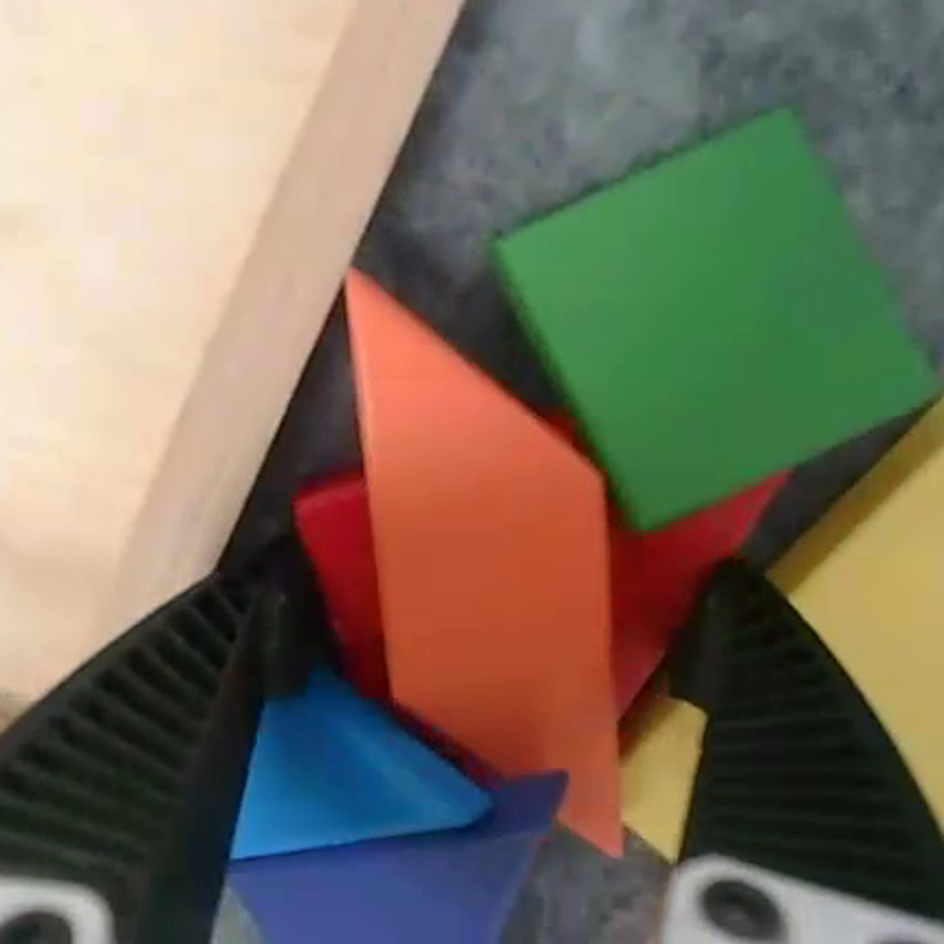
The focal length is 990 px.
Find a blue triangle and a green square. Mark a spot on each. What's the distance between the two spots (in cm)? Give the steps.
Blue triangle: pixel (320, 769), depth: about 11.1 cm
Green square: pixel (714, 320), depth: about 10.6 cm
Difference in the image plane: about 6.5 cm
Depth difference = 11.1 - 10.6 = 0.5 cm
Straight-line distance = sqrt(difference in the image plane^2 + depth difference^2) = sqrt(6.5^2 + 0.5^2) = 6.5 cm
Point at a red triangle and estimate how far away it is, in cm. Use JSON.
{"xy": [337, 549], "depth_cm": 11.5}
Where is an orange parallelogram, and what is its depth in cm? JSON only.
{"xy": [483, 571], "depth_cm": 11.0}
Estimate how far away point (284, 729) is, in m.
0.114
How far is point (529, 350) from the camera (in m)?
0.118
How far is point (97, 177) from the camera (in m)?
0.111
